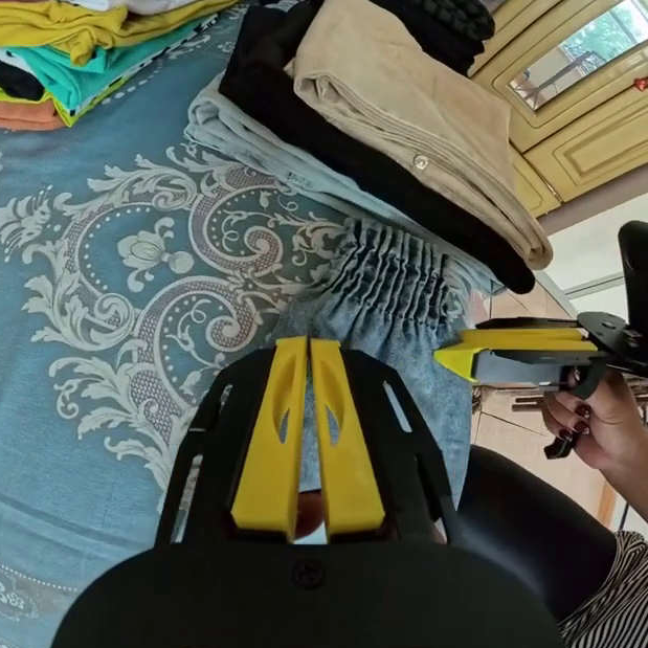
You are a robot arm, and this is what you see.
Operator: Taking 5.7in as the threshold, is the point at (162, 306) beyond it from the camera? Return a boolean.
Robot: true
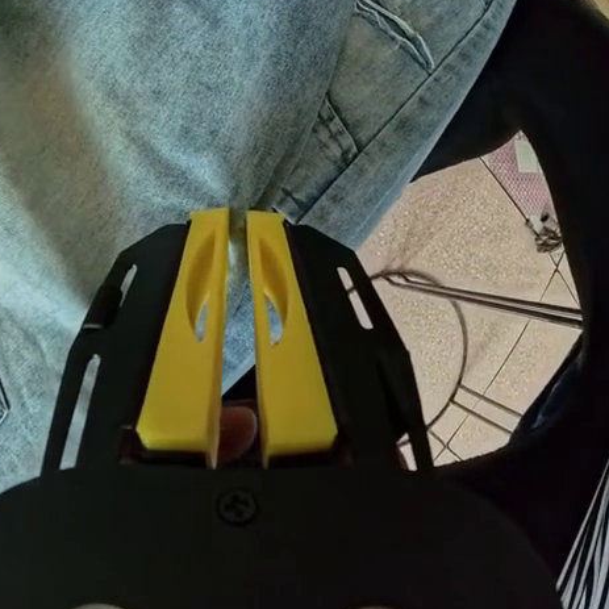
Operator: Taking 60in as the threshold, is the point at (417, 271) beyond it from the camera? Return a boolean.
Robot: false
